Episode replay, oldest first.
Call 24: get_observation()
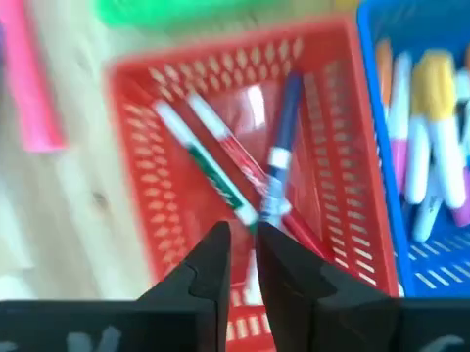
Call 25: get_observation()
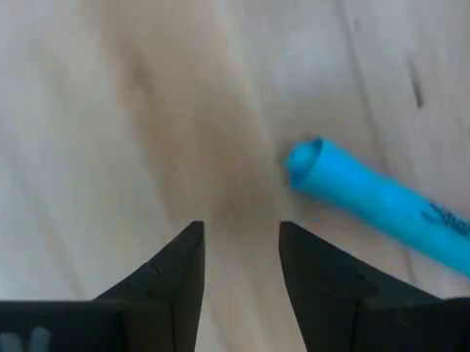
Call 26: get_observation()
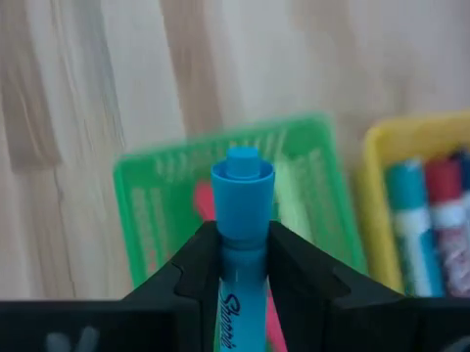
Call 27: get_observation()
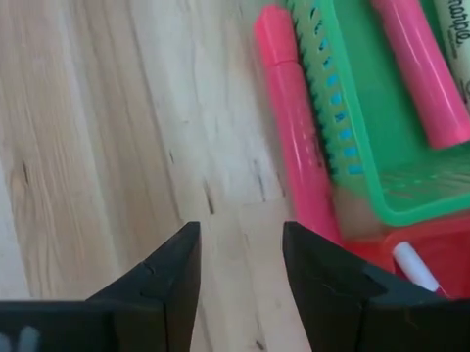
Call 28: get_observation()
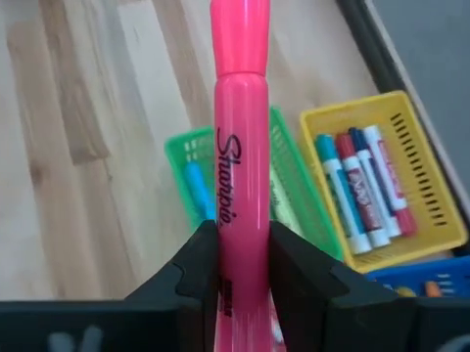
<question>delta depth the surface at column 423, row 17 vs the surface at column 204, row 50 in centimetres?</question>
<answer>107.8 centimeters</answer>
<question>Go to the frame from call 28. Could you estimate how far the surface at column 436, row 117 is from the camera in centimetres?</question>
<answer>134.8 centimeters</answer>
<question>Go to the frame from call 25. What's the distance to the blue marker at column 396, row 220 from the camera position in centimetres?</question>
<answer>10.0 centimeters</answer>
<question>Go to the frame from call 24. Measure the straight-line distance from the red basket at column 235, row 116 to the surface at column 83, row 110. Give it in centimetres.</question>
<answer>9.5 centimeters</answer>
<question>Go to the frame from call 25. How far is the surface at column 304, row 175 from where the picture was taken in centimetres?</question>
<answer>9.9 centimeters</answer>
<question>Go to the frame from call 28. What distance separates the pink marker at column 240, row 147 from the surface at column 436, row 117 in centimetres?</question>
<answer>151.5 centimeters</answer>
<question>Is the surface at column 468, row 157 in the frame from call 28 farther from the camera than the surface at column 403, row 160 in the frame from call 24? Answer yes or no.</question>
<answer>Yes</answer>
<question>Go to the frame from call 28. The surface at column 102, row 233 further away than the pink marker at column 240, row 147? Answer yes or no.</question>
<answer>Yes</answer>
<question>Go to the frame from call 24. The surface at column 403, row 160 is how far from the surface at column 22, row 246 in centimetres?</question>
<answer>24.2 centimeters</answer>
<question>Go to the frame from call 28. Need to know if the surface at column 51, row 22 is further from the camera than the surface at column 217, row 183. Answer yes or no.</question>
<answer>Yes</answer>
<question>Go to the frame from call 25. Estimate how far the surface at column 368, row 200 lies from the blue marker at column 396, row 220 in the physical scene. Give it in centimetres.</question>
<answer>1.1 centimeters</answer>
